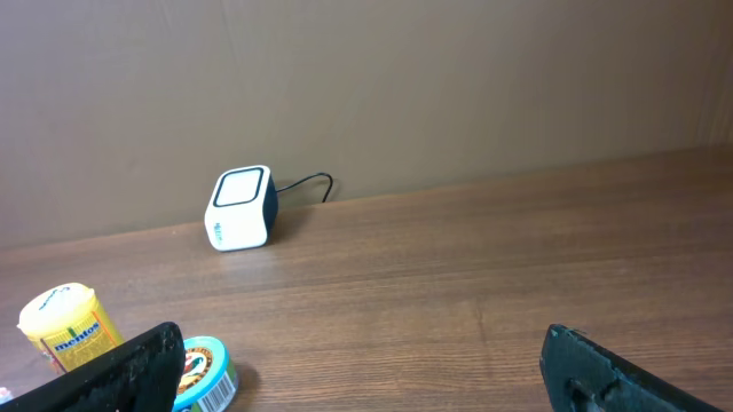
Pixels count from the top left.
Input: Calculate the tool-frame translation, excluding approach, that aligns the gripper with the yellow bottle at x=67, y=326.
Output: Move 25.5 centimetres to the left and 15.5 centimetres down.
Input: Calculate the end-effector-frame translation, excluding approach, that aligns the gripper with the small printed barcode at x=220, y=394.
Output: 11.4 centimetres to the left and 18.8 centimetres down.
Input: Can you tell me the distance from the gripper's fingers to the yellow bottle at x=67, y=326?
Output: Distance is 34.3 centimetres.
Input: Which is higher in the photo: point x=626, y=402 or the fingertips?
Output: The fingertips are higher in the photo.
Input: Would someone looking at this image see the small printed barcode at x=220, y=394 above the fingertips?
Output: No.
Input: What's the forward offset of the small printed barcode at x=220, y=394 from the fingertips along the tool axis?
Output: Roughly 13.2 centimetres.
